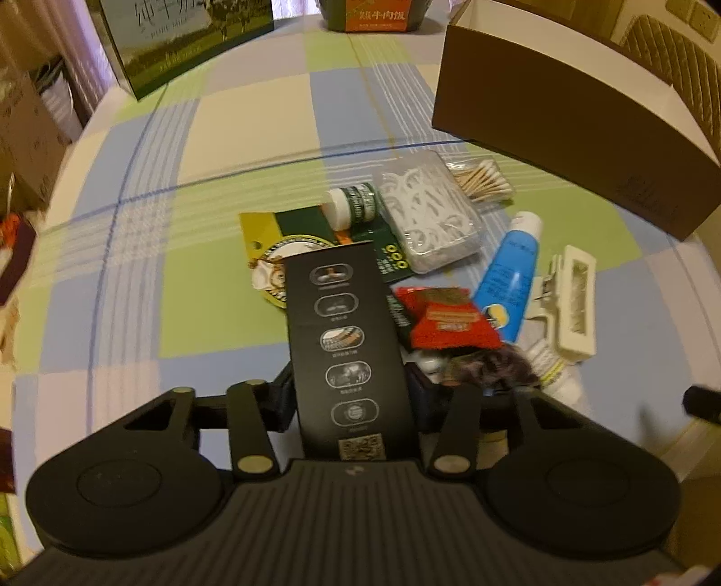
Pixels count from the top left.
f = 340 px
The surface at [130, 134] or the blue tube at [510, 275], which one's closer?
the blue tube at [510, 275]
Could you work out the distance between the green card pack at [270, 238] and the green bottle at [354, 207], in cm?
That's roughly 6.5 cm.
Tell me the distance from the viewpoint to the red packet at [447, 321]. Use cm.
About 18.0 cm.
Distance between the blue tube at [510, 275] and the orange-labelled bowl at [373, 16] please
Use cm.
Approximately 46.7 cm.
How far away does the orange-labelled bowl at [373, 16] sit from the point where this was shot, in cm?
I'd estimate 40.4 cm.
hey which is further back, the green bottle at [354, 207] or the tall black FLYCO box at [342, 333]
The green bottle is deeper.
